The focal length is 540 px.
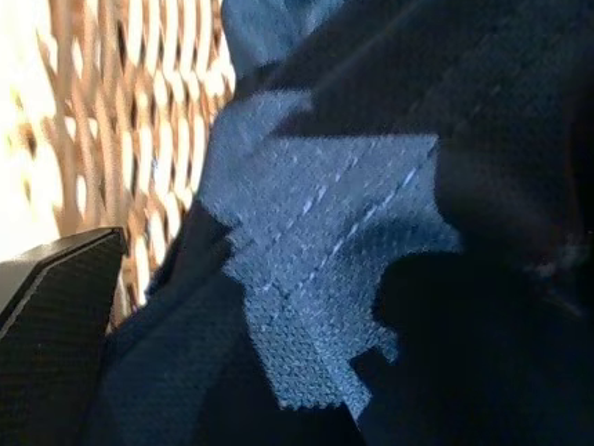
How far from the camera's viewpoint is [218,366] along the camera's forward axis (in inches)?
3.36

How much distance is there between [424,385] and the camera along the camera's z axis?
82 mm

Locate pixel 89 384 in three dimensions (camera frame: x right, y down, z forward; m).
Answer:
(-0.036, 0.028, 0.095)

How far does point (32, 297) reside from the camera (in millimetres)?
80

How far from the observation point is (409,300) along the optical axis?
82mm

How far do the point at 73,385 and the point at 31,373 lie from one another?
0.01m

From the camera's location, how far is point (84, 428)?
0.09 metres

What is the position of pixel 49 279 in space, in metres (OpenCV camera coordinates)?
(-0.038, 0.009, 0.083)

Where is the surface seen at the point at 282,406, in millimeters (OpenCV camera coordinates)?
(-2, 29, 86)

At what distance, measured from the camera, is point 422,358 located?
8.2 centimetres

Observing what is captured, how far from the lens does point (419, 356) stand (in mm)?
82

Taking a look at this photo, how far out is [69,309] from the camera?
0.09m

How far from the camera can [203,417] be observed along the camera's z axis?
85 millimetres
